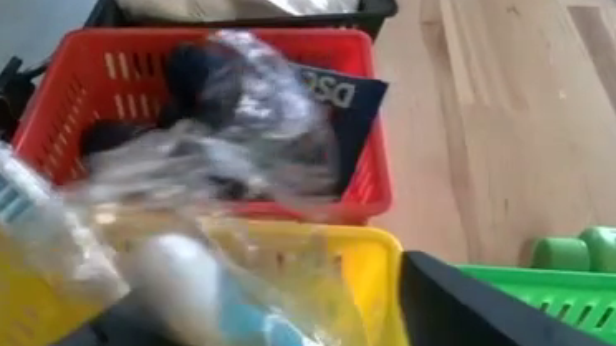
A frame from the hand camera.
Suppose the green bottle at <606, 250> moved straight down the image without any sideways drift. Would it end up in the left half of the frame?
no
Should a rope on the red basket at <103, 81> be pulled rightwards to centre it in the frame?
yes
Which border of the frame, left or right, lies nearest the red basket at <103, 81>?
left
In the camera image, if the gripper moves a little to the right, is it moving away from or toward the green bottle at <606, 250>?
toward
